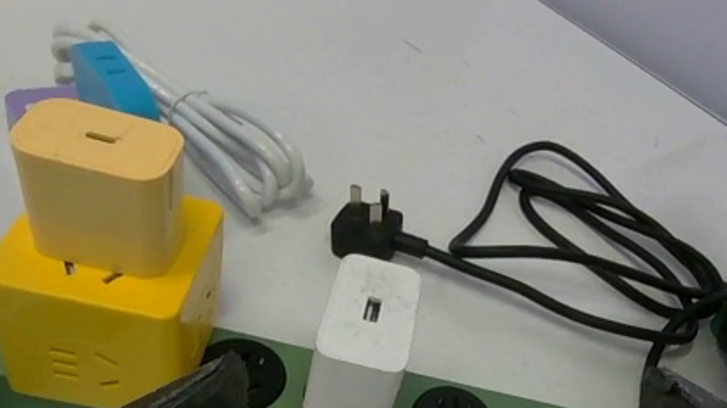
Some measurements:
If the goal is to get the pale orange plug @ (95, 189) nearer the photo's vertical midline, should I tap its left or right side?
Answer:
left
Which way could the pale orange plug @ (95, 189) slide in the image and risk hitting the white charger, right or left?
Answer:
right
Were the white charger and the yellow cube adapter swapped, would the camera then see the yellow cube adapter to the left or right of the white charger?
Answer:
right
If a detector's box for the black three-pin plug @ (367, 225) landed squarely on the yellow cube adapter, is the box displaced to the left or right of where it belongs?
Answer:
left
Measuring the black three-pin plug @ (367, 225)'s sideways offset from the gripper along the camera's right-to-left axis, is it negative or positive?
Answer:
positive
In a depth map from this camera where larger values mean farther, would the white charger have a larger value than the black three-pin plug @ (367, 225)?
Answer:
no
